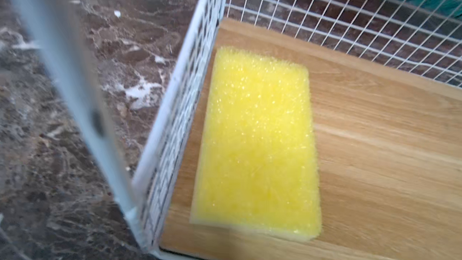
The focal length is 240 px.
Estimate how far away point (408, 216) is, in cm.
16.4
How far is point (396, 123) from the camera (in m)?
0.20
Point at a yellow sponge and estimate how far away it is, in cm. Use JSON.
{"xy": [257, 142], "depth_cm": 14.5}
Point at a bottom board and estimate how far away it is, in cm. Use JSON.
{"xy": [407, 171], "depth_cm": 18.1}
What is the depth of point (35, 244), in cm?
13.0
